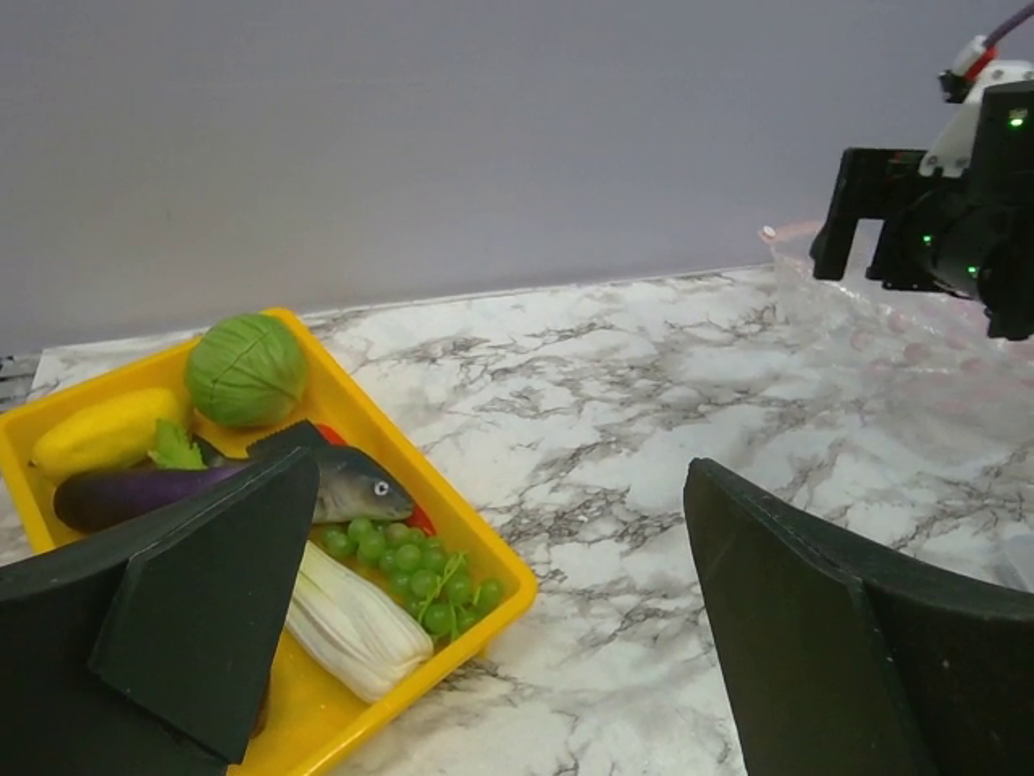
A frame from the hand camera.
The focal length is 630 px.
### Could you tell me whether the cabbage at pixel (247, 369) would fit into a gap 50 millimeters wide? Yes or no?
no

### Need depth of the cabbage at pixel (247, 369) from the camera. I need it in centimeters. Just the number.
50.4

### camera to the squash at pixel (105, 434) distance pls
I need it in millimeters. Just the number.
482

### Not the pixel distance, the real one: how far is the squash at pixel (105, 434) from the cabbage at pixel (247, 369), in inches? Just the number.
4.5

